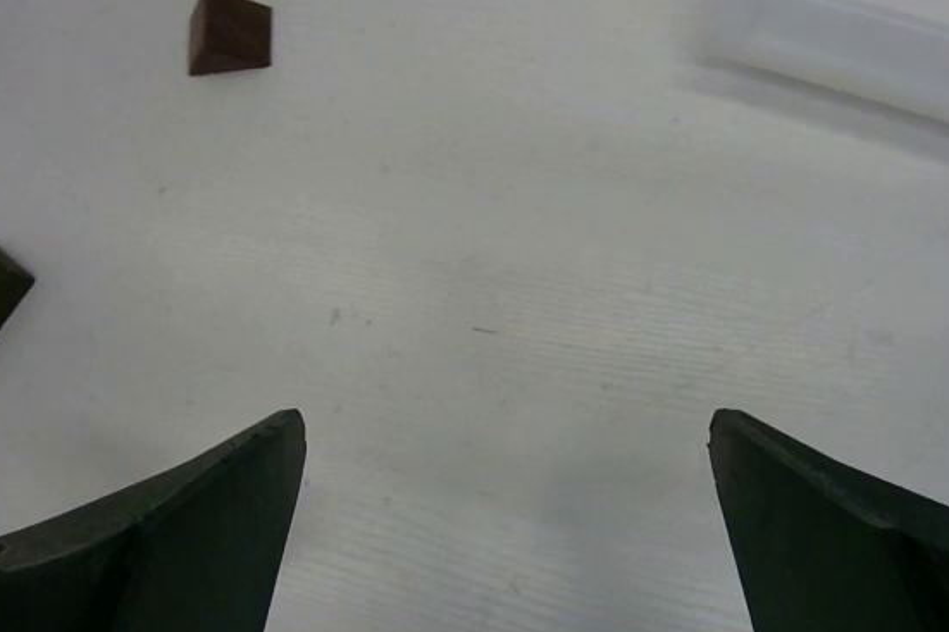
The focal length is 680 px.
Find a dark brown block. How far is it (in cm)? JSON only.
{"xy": [229, 24], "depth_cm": 29.5}
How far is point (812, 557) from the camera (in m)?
0.099
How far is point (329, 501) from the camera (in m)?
0.267
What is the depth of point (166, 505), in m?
0.090
